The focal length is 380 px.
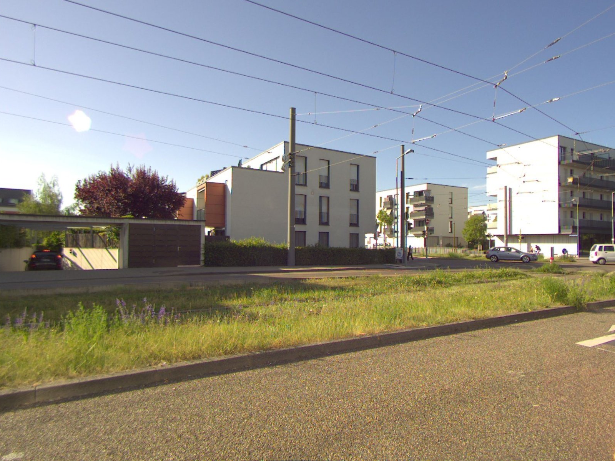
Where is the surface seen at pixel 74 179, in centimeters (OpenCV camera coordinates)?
(-1938, -411, 3100)

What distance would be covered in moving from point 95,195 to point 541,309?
29.7m

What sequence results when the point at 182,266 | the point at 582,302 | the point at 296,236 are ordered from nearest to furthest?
the point at 582,302
the point at 182,266
the point at 296,236

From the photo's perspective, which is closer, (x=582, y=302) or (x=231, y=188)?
(x=582, y=302)

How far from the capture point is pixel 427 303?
7.66 metres

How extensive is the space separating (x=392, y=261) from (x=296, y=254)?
8.01 meters

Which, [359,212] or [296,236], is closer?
[296,236]

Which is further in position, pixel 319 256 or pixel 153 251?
pixel 319 256

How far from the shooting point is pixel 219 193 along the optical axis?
27493 mm

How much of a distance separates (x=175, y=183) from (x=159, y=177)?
7.96 feet

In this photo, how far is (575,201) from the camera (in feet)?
175

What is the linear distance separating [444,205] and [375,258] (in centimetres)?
5457

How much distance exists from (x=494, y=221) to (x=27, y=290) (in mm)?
63706

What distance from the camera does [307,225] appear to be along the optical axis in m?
30.3

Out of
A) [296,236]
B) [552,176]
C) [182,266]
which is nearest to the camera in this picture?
[182,266]

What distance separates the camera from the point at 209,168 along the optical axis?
33567 mm

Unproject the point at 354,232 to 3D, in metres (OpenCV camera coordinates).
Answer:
(4.04, 0.17, 33.17)

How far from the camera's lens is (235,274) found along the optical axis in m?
16.5

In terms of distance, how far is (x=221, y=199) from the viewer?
27.6 metres

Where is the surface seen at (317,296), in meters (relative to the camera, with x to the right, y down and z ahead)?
(0.26, 1.68, 10.14)

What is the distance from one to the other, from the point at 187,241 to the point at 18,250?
52.6 feet

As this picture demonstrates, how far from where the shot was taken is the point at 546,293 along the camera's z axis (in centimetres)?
861

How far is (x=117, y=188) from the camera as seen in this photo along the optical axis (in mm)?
25894
